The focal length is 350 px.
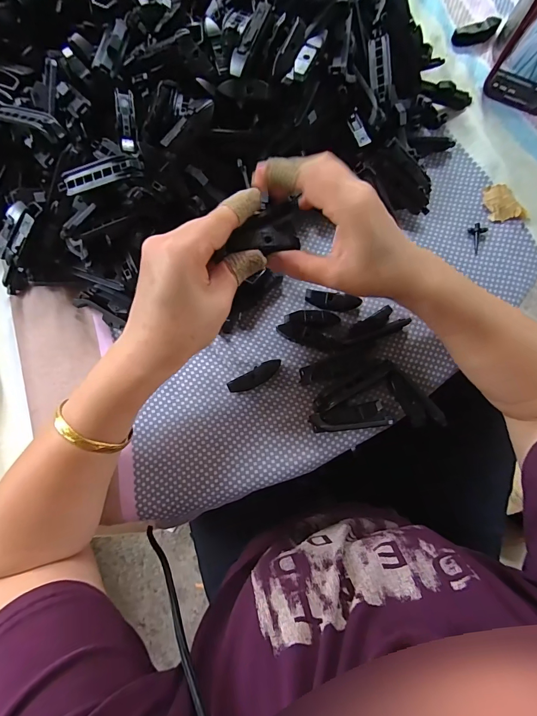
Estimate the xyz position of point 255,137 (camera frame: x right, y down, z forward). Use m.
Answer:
(-0.011, -0.191, 0.299)

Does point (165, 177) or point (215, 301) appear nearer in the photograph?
point (215, 301)

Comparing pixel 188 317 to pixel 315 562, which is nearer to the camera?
pixel 188 317

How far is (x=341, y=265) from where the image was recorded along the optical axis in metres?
0.237

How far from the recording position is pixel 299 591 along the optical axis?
252 millimetres

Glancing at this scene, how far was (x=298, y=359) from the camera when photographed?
32.5 centimetres

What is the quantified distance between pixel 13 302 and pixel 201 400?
20.7 centimetres

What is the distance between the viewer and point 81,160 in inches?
11.42

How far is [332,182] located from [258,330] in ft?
0.482

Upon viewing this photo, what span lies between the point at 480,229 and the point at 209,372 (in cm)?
30.0

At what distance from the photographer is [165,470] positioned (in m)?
0.305

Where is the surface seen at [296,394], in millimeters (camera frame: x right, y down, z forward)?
(25, 34, 317)

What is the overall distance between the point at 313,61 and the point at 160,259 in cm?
21.3

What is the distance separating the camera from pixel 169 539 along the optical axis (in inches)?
41.29

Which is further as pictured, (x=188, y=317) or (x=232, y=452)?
(x=232, y=452)

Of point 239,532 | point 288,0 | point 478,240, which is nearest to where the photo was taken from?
point 288,0

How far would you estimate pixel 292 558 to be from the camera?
0.288 m

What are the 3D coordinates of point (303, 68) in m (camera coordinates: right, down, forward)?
(0.027, -0.224, 0.269)

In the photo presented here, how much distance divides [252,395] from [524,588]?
243 mm

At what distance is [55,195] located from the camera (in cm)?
30.1

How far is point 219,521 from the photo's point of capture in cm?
61.4

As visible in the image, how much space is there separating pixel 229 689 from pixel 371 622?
9.4 centimetres

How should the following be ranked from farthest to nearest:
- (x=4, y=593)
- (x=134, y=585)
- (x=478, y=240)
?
1. (x=134, y=585)
2. (x=478, y=240)
3. (x=4, y=593)
